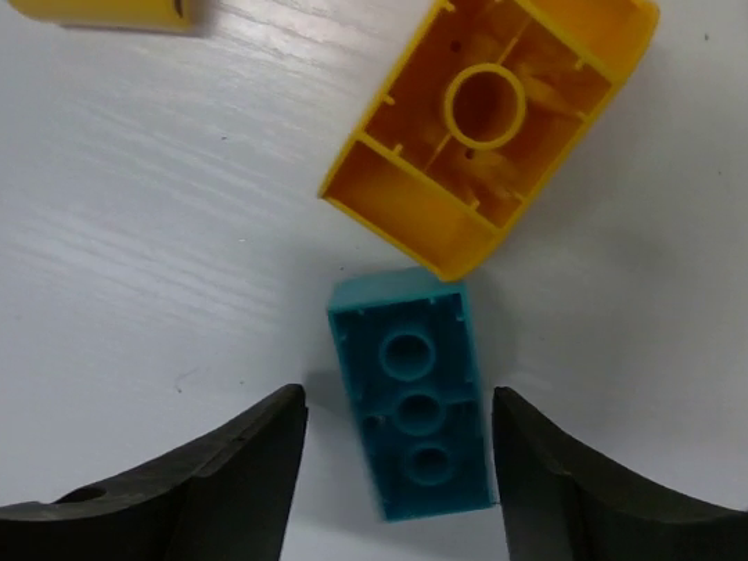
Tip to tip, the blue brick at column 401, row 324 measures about 0.065 m.
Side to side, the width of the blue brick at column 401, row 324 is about 0.031 m.
